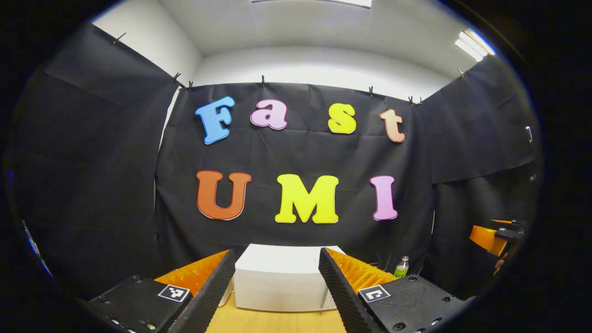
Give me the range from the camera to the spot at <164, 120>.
79.9 centimeters.
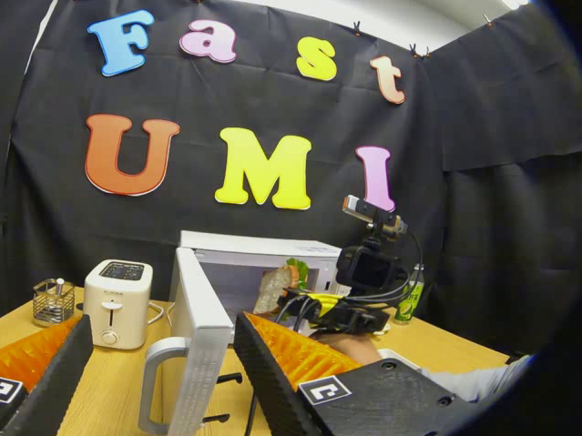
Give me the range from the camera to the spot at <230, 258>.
48.0 centimeters.
